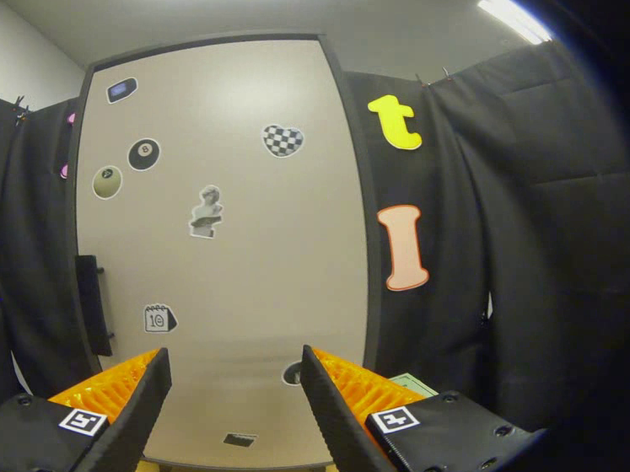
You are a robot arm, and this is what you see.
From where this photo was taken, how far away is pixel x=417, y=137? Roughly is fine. 37 in.
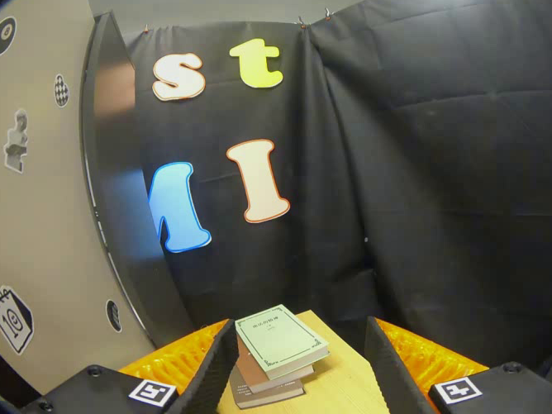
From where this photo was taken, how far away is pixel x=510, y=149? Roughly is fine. 17 in.
